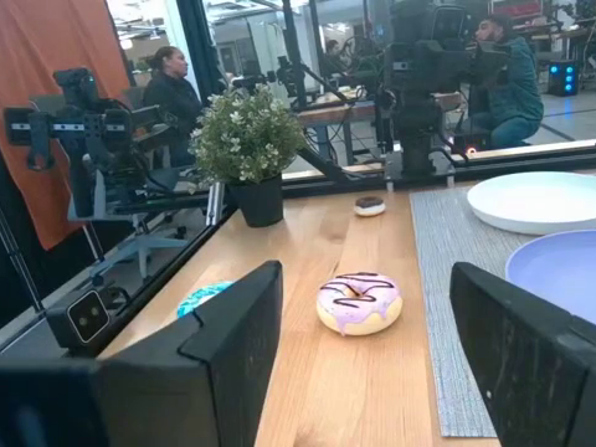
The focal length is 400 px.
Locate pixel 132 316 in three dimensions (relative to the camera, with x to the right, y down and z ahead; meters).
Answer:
(-0.194, 0.109, 0.488)

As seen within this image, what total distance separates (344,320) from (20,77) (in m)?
2.77

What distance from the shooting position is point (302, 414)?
0.988 feet

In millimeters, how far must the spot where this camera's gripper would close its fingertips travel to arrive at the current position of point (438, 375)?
242

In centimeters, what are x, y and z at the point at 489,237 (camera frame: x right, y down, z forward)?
(24.4, 1.8, 49.7)

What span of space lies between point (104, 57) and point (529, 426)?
3.41m

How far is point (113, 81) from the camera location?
9.847 feet

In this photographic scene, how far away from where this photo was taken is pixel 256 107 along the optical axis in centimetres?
61.8

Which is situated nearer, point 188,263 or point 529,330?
point 529,330

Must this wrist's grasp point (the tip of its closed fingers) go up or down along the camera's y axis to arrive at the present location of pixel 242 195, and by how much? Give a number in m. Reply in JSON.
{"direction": "up", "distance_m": 0.064}

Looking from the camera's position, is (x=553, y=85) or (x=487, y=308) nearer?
(x=487, y=308)

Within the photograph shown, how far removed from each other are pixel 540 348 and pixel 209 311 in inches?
2.36

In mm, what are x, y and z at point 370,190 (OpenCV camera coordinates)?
(136, -61, 748)

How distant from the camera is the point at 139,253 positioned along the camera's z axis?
2.69 meters

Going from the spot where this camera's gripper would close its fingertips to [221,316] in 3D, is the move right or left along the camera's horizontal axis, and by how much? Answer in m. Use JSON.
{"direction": "left", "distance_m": 0.032}

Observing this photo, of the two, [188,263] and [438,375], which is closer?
[438,375]

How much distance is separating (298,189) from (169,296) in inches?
13.36

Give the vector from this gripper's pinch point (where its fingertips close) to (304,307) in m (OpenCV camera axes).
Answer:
(-0.010, 0.071, 0.327)

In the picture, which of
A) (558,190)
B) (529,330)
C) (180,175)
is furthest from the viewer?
(180,175)

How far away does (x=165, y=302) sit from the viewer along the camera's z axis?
0.51m

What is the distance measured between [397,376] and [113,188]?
78.2 cm

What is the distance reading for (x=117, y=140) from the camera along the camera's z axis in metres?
0.81

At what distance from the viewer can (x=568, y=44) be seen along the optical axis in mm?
4072

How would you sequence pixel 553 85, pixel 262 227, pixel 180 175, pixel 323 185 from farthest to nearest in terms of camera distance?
pixel 553 85, pixel 180 175, pixel 323 185, pixel 262 227

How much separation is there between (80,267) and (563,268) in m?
3.04

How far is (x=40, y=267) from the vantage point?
2.58 metres

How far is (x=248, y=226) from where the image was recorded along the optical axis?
70.2cm
